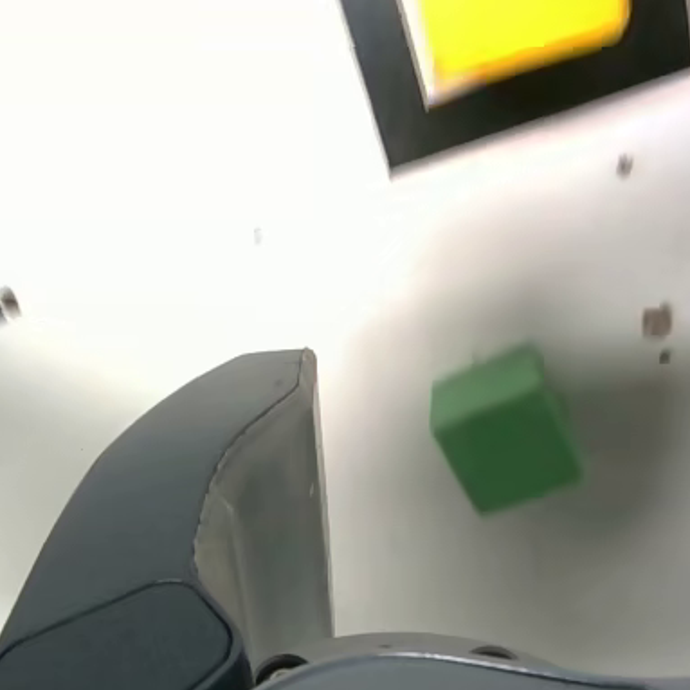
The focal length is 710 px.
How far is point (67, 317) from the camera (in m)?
0.289
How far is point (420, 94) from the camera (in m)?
0.228
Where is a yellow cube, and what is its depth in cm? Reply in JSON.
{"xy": [517, 29], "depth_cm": 20.0}
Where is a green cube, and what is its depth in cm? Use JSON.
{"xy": [507, 427], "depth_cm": 23.4}
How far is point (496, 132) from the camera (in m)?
0.229
